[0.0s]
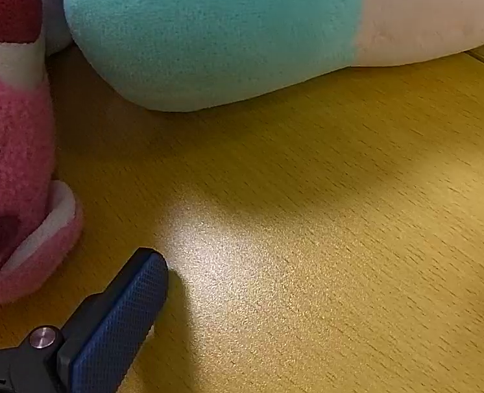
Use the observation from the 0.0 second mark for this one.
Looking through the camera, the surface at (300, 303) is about 11.6 centimetres away.
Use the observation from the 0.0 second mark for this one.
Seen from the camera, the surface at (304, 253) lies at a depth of 12.3 centimetres.
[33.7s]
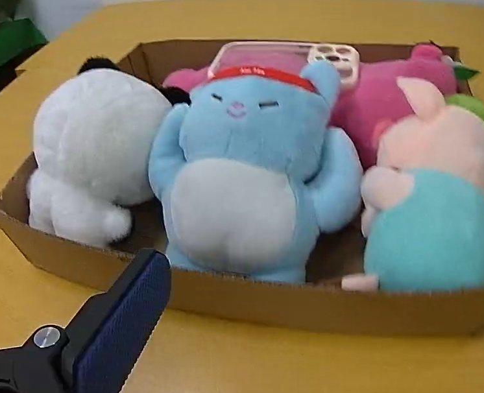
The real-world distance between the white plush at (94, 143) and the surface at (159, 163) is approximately 6.2 centimetres.
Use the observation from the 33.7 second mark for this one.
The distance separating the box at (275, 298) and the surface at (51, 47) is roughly 91.0 centimetres.
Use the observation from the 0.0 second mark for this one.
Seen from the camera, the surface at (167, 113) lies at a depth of 16.2 centimetres.
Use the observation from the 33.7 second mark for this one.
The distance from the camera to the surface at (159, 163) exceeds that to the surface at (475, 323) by 9.6 centimetres.
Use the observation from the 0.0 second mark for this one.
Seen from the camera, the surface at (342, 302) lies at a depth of 11.3 centimetres.
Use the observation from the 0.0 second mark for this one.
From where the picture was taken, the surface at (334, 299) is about 11.4 centimetres away.
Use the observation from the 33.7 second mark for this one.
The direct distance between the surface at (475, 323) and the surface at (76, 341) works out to 28.1 centimetres.
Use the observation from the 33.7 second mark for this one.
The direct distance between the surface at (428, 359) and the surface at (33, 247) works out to 35.6 centimetres.
